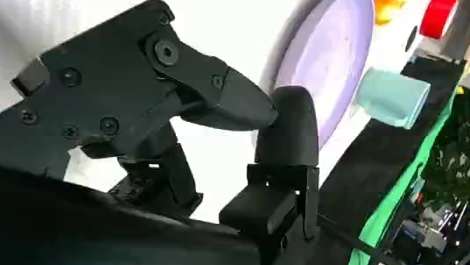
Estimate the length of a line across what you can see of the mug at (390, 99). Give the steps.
Physical span ~ 8.3 cm
Endpoints: (383, 122), (399, 73)
Span in the image = sqrt((399 - 383)**2 + (122 - 73)**2) = 52 px
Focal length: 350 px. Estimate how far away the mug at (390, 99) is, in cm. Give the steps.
Depth = focal length * physical span / span in the image = 350 * 8.3 / 52 = 55.9 cm
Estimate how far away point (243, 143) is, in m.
0.32
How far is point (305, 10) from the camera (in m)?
0.30
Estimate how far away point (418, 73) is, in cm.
109.2
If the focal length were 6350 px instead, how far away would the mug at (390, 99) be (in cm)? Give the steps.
Depth = focal length * physical span / span in the image = 6350 * 8.3 / 52 = 1013.6 cm
